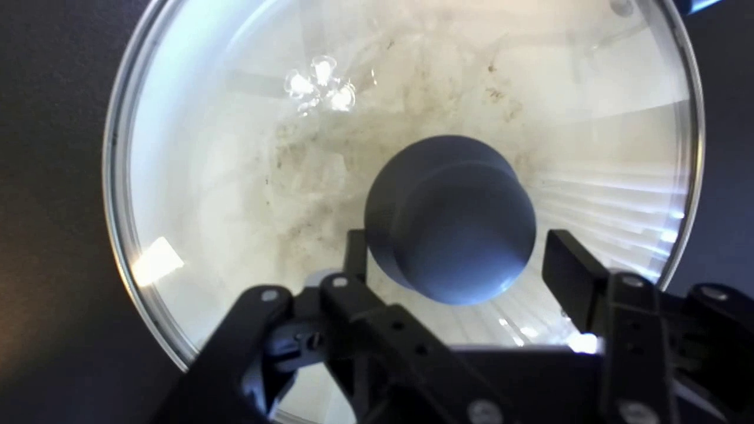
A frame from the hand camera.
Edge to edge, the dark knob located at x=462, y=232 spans 64 mm.
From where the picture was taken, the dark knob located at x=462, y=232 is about 150 mm away.
